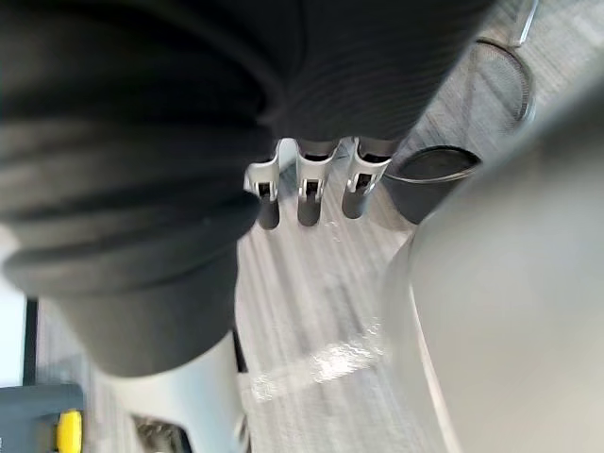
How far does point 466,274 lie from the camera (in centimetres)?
14.6

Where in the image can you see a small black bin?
(434, 180)

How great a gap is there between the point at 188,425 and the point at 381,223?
63.4cm

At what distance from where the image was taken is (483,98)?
2.014ft

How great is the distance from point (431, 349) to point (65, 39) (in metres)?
0.186

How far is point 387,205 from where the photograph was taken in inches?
25.75

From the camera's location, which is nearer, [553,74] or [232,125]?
[232,125]

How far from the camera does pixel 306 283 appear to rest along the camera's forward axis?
70.3 centimetres

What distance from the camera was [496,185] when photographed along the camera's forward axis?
0.140 m

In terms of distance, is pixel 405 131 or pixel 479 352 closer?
pixel 405 131

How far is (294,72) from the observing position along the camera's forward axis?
5.1cm

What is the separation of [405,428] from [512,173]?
560 millimetres

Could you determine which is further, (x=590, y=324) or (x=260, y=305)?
(x=260, y=305)

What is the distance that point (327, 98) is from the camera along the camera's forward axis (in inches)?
2.32

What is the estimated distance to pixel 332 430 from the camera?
59.2 cm

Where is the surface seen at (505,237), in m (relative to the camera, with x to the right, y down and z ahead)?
(0.100, -0.001, 0.134)

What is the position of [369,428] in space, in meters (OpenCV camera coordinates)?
(0.149, 0.372, 0.559)
